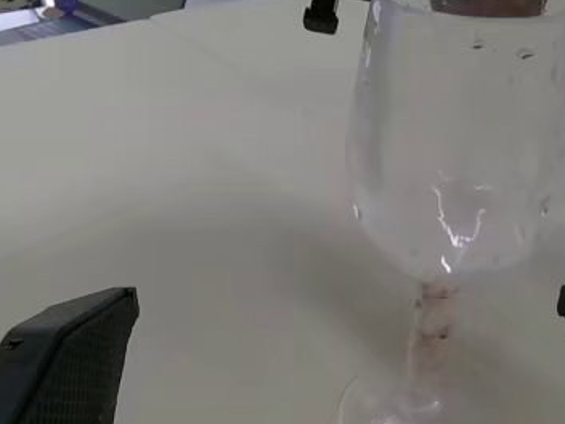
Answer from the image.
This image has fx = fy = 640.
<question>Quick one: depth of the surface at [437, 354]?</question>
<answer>22.9 cm</answer>
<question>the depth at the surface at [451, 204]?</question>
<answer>17.0 cm</answer>
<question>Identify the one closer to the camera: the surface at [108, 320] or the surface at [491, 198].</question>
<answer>the surface at [108, 320]</answer>
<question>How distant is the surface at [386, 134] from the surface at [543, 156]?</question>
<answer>4.1 cm</answer>
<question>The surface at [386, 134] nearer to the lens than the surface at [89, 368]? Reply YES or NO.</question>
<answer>NO</answer>
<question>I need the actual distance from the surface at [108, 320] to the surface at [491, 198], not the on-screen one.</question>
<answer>11.4 cm</answer>
